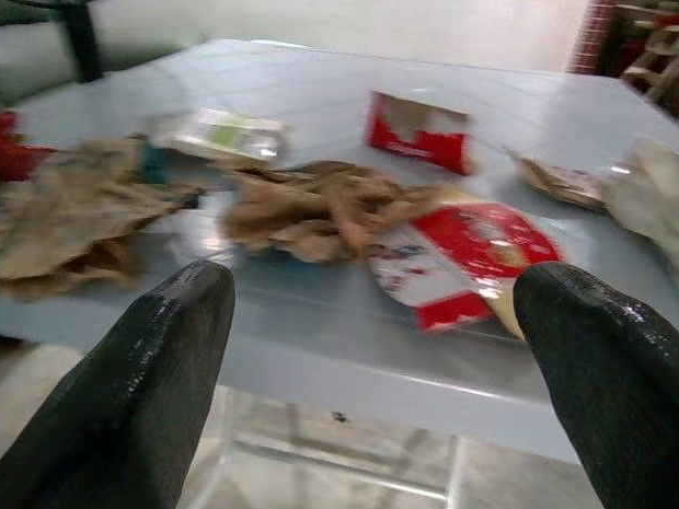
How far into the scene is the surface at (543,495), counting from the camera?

Approximately 866 millimeters

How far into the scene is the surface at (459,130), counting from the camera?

Approximately 371 millimeters

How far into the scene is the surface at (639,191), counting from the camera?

Approximately 311 millimeters

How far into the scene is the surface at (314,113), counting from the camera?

Approximately 520 millimeters

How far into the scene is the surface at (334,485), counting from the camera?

Approximately 868 millimeters

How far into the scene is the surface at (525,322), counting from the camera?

Approximately 100 millimeters

